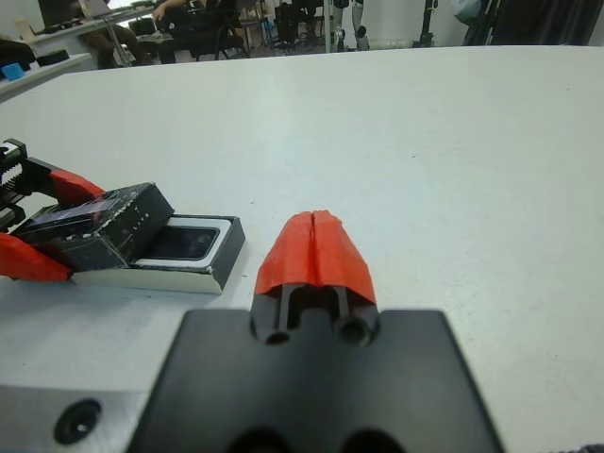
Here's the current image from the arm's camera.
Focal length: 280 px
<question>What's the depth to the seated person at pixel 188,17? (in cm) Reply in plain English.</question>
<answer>It's roughly 213.1 cm from the lens.</answer>
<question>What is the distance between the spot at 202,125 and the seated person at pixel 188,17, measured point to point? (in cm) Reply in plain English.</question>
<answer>It comes to 251.0 cm.</answer>
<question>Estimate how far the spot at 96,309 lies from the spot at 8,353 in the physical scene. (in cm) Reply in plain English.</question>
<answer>~4.9 cm</answer>
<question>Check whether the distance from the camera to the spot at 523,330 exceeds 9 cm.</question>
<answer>yes</answer>
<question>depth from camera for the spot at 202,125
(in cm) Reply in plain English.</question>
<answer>Somewhere near 36.1 cm.</answer>
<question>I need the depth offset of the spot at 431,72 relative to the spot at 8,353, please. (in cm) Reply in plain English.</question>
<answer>Something like 27.3 cm.</answer>
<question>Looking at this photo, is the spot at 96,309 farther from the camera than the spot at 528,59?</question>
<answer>no</answer>
